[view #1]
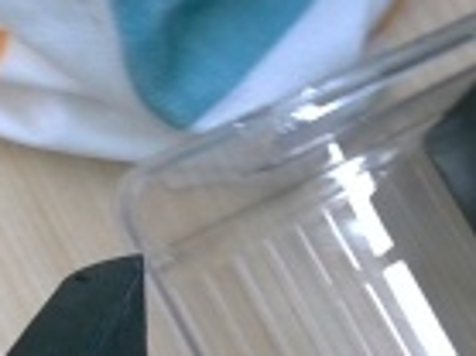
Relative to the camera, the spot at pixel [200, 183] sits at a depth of 22.1cm.
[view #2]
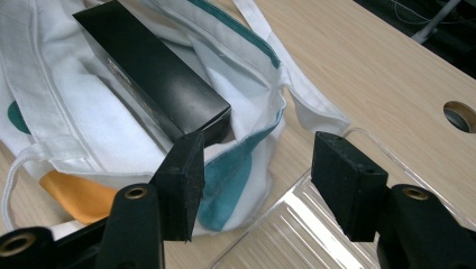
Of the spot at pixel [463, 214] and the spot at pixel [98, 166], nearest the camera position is the spot at pixel [98, 166].
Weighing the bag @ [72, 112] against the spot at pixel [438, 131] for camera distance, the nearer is the bag @ [72, 112].
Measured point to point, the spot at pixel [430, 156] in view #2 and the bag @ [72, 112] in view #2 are 38.5cm apart.
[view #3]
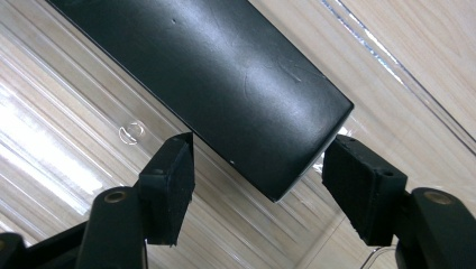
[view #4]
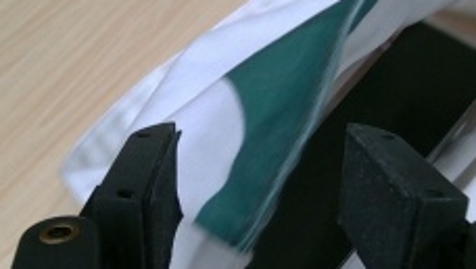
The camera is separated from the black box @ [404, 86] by 21.7cm.
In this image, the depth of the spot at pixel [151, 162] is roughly 9.1cm.
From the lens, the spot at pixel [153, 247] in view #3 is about 13.3cm away.
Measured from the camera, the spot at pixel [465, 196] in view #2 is 26.0cm away.
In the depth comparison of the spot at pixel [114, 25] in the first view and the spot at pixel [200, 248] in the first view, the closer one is the spot at pixel [114, 25] in the first view.
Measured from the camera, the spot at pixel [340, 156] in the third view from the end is 8.0cm away.
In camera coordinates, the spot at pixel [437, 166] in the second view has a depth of 27.5cm.
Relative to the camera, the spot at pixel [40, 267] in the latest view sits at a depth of 6.4cm.
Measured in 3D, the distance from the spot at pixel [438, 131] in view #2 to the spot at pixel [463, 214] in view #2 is 10.1cm.
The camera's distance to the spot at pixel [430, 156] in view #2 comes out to 28.0cm.
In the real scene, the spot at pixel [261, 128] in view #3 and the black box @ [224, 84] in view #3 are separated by 2.2cm, point to point.
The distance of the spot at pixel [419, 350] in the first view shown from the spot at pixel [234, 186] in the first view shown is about 7.3cm.
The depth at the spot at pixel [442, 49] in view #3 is 17.2cm.
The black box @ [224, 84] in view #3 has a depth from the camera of 9.4cm.
